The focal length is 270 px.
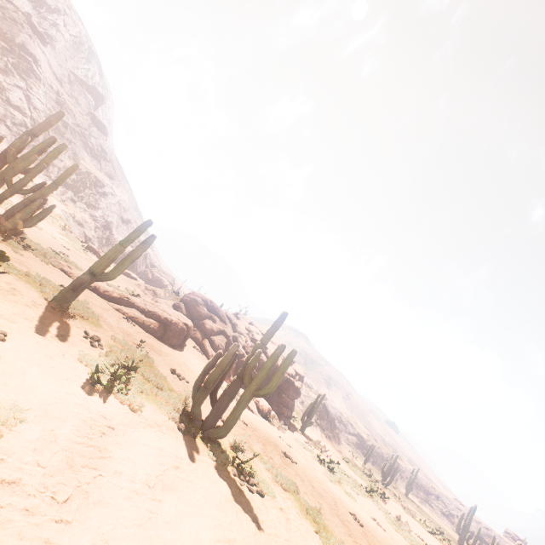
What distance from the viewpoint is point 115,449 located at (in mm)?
4023

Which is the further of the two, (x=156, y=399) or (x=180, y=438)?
(x=156, y=399)

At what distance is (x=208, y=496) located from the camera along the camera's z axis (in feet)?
15.3

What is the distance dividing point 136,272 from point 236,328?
3197cm

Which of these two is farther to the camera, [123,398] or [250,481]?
[250,481]

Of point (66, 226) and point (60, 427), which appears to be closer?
point (60, 427)

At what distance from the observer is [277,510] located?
6.04 meters

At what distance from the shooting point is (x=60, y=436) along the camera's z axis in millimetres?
3482

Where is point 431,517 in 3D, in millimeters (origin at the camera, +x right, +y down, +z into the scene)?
(25097, 38689, 43062)

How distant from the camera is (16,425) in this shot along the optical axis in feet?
10.4

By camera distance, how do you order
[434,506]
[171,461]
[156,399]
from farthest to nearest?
1. [434,506]
2. [156,399]
3. [171,461]

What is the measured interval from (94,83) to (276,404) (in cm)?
8654

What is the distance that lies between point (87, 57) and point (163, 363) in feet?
285

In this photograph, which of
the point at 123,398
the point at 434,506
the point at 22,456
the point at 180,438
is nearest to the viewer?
the point at 22,456

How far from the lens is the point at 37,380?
13.8 ft

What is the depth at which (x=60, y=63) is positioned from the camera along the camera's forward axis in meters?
50.8

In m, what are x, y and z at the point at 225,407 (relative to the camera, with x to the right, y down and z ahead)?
(-1.26, 3.61, 7.29)

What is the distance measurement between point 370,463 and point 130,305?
184ft

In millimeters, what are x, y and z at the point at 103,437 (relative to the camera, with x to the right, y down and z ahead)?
(-2547, 2483, 4105)

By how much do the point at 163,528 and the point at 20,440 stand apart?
1.96m

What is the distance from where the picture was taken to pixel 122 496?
333 cm

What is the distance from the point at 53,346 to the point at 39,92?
51.2 metres

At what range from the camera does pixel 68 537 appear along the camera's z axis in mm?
2480
